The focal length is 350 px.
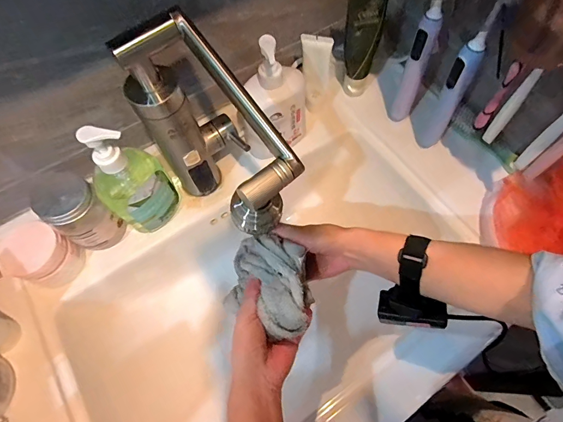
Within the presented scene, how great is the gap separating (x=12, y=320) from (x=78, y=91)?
305 millimetres

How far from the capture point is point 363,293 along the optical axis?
1.806 feet

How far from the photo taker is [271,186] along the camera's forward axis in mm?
321

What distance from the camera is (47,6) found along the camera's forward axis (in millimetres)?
332

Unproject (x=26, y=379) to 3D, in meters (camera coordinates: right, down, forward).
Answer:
(-0.303, 0.201, 0.433)

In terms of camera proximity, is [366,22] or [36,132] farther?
[366,22]

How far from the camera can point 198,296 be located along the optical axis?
600 mm

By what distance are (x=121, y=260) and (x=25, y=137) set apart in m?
0.195

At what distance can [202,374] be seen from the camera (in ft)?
1.930

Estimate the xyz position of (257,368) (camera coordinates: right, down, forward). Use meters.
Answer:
(-0.022, 0.151, 0.336)

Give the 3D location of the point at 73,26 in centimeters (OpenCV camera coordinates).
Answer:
(-20.4, -18.2, 35.4)

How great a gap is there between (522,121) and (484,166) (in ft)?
0.257

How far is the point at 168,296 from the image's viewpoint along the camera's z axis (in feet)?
1.897

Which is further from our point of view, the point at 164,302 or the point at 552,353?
the point at 164,302

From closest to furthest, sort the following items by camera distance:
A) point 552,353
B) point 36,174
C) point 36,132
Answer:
1. point 552,353
2. point 36,132
3. point 36,174

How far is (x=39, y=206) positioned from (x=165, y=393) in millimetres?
337

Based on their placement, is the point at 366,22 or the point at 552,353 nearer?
the point at 552,353

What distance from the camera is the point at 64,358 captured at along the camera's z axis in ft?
1.480

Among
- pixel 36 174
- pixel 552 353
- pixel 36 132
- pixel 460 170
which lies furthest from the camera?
pixel 460 170

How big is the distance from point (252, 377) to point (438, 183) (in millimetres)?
383

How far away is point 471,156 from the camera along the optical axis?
52.5 cm

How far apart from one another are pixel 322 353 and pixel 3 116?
49.4 cm

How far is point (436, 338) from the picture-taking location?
1.399 ft
